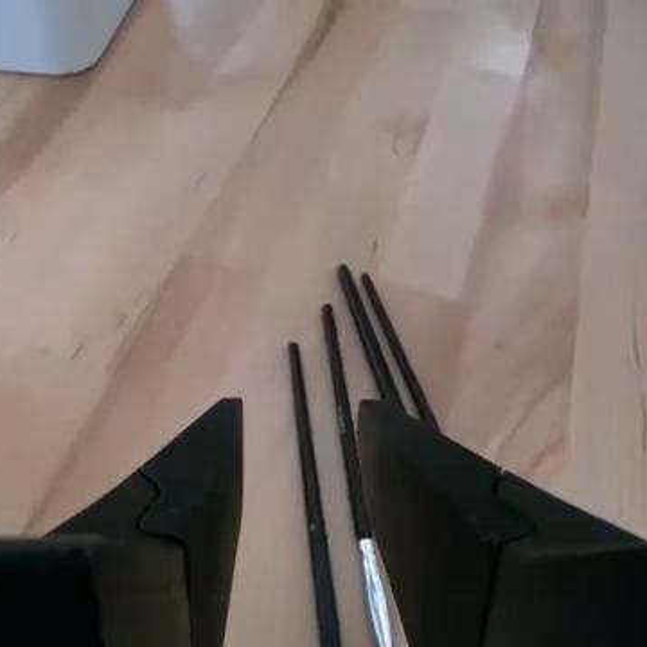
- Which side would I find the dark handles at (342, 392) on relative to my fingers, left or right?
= right
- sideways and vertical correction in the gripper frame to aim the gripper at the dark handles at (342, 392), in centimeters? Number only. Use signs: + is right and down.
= 2.8, 5.3
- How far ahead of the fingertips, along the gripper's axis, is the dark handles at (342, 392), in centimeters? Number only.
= 12.4
